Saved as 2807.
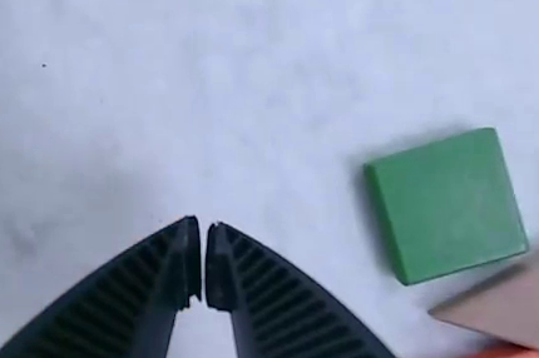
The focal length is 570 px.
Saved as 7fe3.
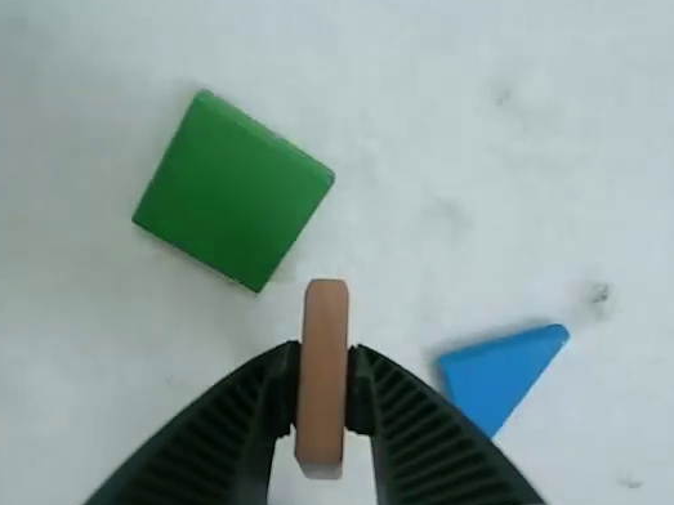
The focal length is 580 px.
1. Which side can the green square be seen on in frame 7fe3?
left
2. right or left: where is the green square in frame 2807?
right
